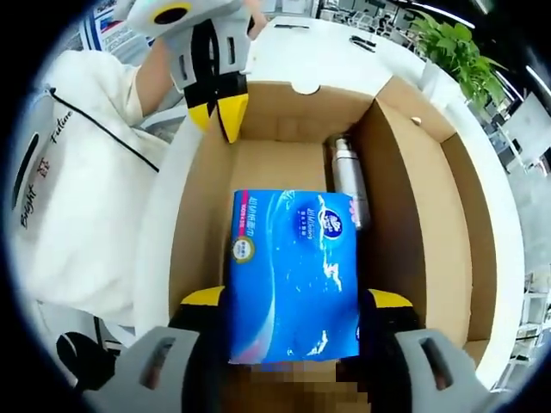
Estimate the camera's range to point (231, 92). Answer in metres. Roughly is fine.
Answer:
0.13 m
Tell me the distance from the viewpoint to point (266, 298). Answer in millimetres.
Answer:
104 mm
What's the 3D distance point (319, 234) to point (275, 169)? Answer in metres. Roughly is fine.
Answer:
0.12 m
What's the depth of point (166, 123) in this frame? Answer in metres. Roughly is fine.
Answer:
0.33 m
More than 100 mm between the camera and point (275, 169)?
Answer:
yes
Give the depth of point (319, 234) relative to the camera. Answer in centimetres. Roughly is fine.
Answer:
12 cm
